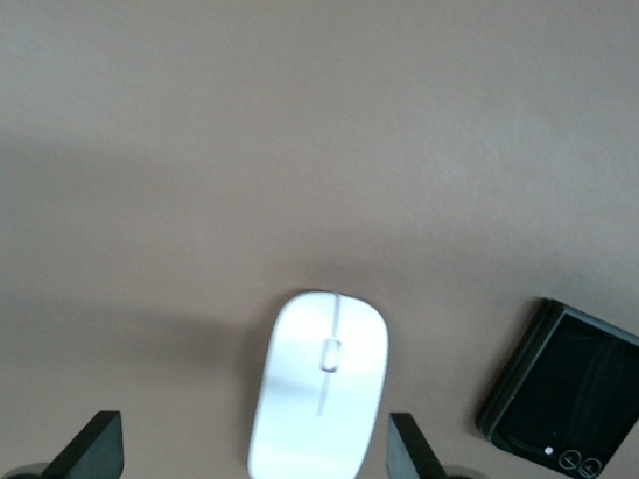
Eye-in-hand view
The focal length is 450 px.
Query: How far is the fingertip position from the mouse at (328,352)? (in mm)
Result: 56
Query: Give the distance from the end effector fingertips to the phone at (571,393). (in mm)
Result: 172
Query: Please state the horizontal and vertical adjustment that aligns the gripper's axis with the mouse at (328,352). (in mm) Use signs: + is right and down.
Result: 30, -21
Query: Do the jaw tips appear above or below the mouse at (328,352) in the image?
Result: below
